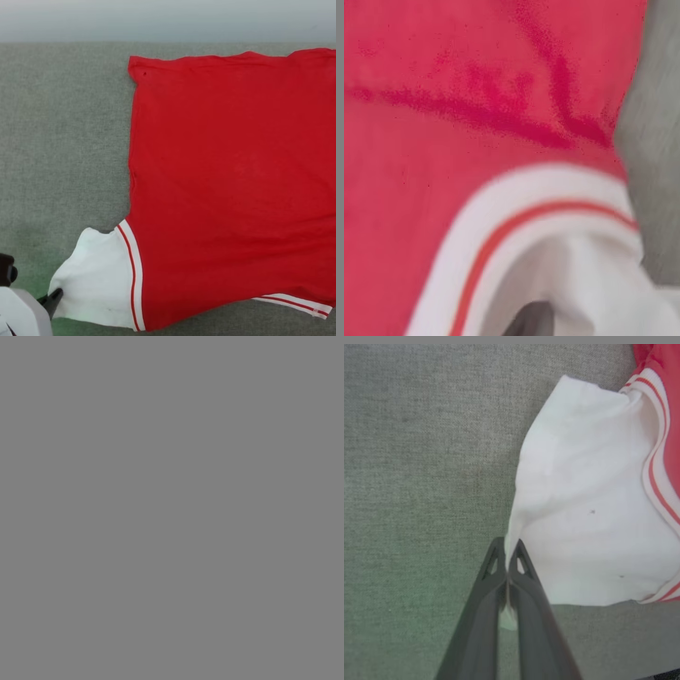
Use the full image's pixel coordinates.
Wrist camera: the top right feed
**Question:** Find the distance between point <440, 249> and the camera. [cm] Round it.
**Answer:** 13 cm from the camera.

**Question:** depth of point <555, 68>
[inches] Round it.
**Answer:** The depth is 5 in.

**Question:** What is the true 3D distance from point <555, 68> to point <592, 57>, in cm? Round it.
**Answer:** About 1 cm.

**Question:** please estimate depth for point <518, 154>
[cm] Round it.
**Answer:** I'd estimate 13 cm.

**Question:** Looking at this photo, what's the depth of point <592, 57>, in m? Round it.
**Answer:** Estimated at 0.13 m.

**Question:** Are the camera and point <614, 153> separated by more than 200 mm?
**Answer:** no

